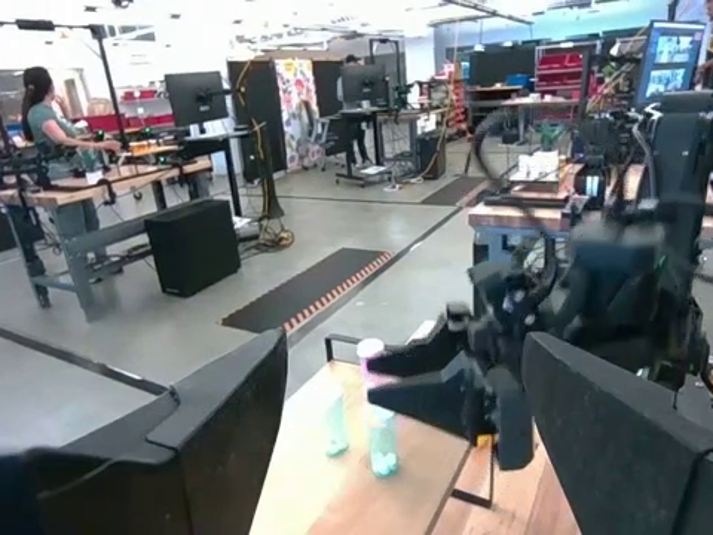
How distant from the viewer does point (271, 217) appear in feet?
14.274

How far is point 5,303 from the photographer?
3.371 metres

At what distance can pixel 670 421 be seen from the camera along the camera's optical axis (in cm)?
6.5

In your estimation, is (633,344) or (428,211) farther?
(428,211)

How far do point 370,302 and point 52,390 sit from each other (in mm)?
1705

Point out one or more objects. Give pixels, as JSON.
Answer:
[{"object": "person", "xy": [42, 112]}]

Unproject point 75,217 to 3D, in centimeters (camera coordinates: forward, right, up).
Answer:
(285.7, -165.0, 29.2)

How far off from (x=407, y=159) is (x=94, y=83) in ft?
10.553

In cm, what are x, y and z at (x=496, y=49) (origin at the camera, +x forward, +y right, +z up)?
(519.3, 153.3, 237.4)

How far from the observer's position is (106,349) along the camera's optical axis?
2.664 meters

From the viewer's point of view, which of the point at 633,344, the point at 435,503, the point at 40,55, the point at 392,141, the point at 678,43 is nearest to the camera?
the point at 633,344

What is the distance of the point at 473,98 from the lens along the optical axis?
5425 millimetres

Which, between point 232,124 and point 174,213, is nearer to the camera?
point 174,213

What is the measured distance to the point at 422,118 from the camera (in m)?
5.410

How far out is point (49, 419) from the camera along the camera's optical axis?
211.8 centimetres

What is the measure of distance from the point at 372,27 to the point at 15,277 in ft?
13.999

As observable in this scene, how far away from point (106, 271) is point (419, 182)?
359.1 cm

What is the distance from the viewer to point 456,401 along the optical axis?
323 mm
